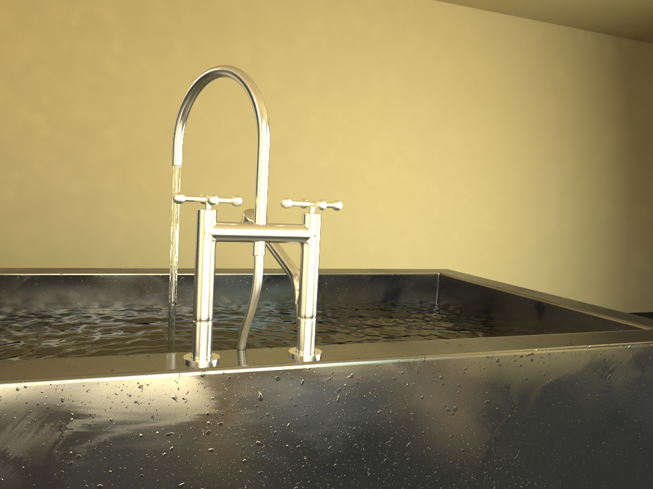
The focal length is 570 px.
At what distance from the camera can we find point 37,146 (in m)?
3.69

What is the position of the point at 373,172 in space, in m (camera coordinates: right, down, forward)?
(0.38, -0.51, 4.56)

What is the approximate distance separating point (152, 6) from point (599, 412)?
3.80 meters

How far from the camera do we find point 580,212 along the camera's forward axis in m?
5.35

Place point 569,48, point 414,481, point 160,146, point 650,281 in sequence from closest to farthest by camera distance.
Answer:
point 414,481
point 160,146
point 569,48
point 650,281

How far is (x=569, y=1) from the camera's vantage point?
450 centimetres

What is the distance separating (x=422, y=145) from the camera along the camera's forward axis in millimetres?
4698

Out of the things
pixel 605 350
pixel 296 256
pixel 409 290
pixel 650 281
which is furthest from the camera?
pixel 650 281

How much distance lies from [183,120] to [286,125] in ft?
10.9

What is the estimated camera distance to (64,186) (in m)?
3.77

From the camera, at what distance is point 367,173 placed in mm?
4542

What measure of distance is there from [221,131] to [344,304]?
2.52m

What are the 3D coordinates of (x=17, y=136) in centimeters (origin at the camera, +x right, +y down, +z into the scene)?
(-199, -64, 365)

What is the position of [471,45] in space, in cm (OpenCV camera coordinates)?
(123, -161, 479)

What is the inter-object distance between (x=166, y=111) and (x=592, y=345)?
349cm

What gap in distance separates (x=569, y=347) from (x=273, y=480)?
1.90 ft

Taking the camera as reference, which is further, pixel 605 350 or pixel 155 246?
pixel 155 246

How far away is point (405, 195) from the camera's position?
4.68m

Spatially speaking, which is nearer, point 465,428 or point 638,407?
point 465,428

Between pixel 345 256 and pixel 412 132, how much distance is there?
116cm

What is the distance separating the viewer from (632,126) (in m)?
5.50

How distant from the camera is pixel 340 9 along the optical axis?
4351 mm

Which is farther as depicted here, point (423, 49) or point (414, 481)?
point (423, 49)
